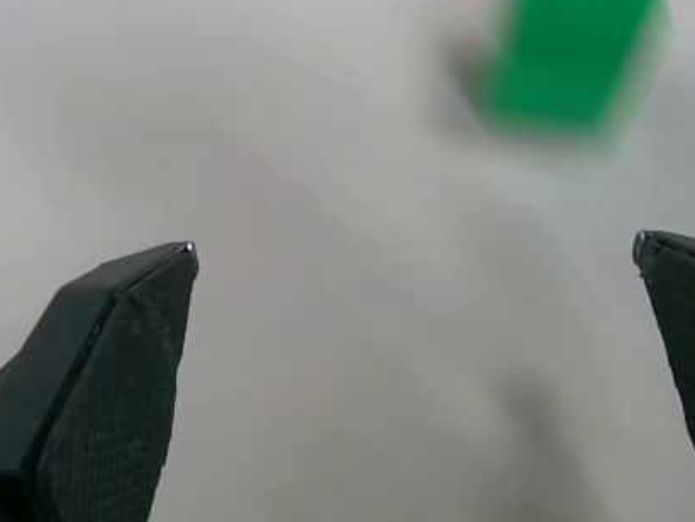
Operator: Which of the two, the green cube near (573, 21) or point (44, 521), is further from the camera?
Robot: the green cube near (573, 21)
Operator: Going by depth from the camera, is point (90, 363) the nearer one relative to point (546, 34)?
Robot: yes
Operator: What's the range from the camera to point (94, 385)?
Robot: about 66 millimeters
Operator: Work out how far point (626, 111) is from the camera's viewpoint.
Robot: about 173 millimeters
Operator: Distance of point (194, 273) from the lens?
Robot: about 99 millimeters
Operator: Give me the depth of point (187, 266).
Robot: about 97 millimeters
